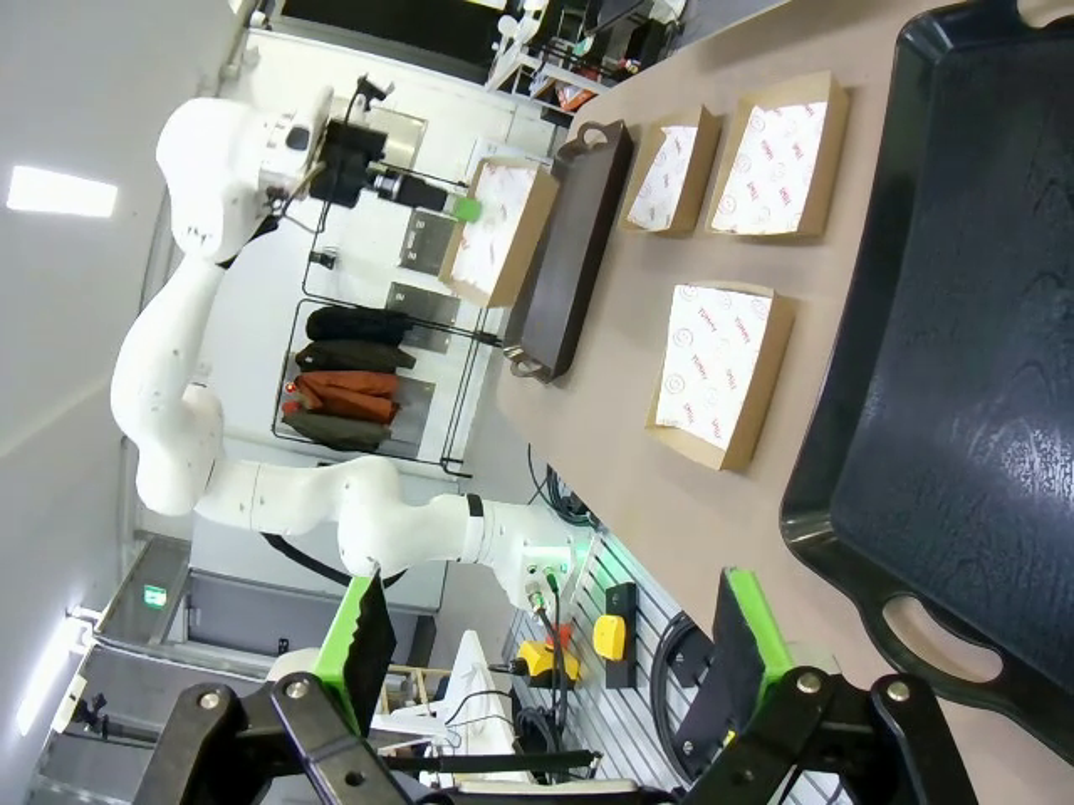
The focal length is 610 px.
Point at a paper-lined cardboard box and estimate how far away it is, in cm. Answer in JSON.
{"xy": [729, 336], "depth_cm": 49.3}
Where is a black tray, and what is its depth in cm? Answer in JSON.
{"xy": [930, 490], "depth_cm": 29.2}
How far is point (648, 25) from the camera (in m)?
2.667
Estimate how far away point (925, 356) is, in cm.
31.1
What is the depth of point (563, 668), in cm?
91.0
